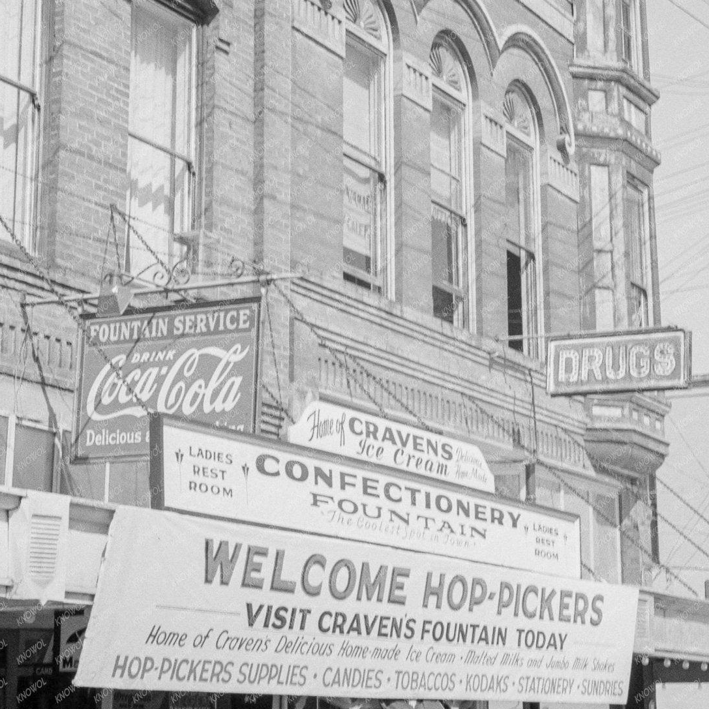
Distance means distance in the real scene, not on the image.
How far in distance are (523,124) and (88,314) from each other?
9519mm

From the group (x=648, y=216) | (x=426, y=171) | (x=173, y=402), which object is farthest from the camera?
(x=648, y=216)

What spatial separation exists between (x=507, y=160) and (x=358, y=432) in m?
6.75

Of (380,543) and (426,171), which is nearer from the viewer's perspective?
(380,543)

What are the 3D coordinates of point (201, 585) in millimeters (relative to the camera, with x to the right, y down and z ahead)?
(-869, 1306, 9876)

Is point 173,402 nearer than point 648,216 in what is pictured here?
Yes

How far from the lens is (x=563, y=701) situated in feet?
43.9

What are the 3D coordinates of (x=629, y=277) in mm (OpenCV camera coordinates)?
(3720, -1042, 23388)

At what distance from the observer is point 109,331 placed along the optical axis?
12.6m

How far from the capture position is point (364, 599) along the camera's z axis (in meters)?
11.2

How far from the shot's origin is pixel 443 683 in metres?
12.1

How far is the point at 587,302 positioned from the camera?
22.3 m

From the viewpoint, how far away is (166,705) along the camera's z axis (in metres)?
14.5

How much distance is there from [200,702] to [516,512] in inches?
123

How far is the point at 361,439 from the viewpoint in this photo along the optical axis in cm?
1509

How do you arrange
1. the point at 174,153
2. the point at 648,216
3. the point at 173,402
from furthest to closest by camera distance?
the point at 648,216 → the point at 174,153 → the point at 173,402

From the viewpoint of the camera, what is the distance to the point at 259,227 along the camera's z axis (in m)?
15.8

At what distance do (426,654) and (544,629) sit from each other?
1.52 m

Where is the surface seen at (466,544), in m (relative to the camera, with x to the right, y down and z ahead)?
(0.88, 1.49, 13.70)

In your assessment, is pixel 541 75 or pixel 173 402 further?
pixel 541 75

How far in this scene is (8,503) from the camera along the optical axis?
29.9ft

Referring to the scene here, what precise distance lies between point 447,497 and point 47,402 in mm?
3167

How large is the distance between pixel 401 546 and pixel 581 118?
11.4 m
